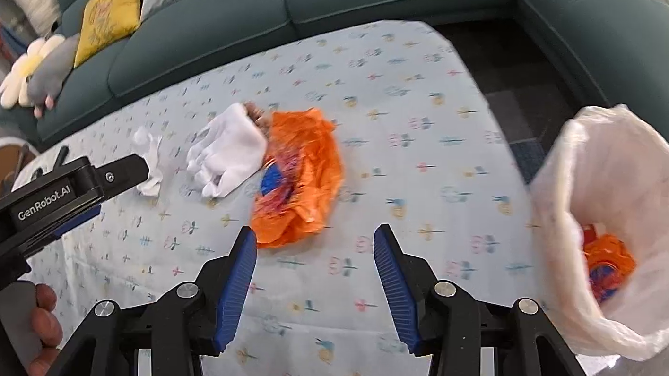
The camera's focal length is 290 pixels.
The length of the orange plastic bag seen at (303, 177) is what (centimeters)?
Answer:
12.8
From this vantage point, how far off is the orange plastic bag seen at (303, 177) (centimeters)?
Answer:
26.3
